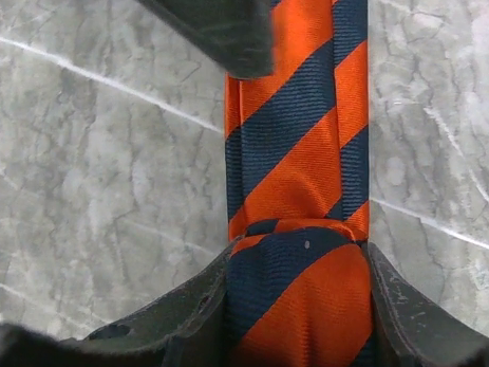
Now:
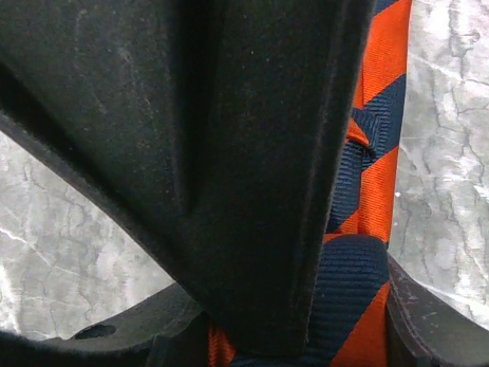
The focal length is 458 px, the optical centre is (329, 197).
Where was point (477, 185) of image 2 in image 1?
[427, 107]
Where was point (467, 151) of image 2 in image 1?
[416, 77]
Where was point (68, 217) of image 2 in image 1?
[35, 144]
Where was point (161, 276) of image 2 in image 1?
[122, 198]
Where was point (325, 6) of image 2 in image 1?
moved
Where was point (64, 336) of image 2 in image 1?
[30, 255]
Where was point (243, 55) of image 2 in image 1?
moved
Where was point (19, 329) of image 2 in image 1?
out of view
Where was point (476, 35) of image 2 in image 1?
out of view
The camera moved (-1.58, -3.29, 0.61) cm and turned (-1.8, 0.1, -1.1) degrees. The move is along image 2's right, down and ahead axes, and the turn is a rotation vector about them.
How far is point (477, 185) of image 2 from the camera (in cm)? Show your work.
In image 1: (427, 107)
Lens distortion: small
With the camera's turn undone = (427, 107) rotated by (1.8, -0.1, 1.1) degrees = (429, 94)
Parallax in y = 94 - 185 = -91 px
Pixels from centre = 94 - 197 = -103 px
Depth = (focal length · move down - pixels from centre · move ahead) / parallax = (458 · (-3.29) - (-103) · 0.61) / (-91) = (-1506.82 - (-62.83)) / (-91) = -1443.99 / (-91) = 15.9 cm
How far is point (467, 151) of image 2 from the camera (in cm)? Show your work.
In image 1: (416, 77)
Lens distortion: small
With the camera's turn undone = (416, 77) rotated by (1.8, -0.1, 1.1) degrees = (418, 63)
Parallax in y = 63 - 151 = -88 px
Pixels from centre = 63 - 197 = -134 px
Depth = (focal length · move down - pixels from centre · move ahead) / parallax = (458 · (-3.29) - (-134) · 0.61) / (-88) = (-1506.82 - (-81.74)) / (-88) = -1425.08 / (-88) = 16.2 cm
